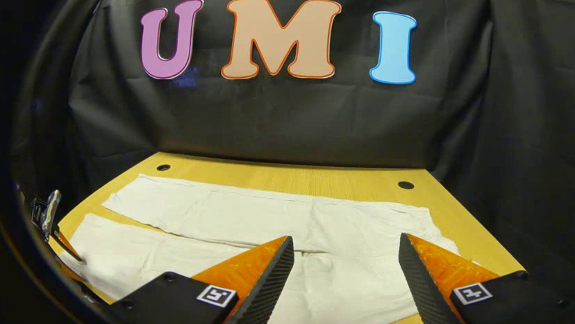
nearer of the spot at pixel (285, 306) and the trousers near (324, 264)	The spot at pixel (285, 306)
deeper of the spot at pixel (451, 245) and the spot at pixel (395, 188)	The spot at pixel (395, 188)
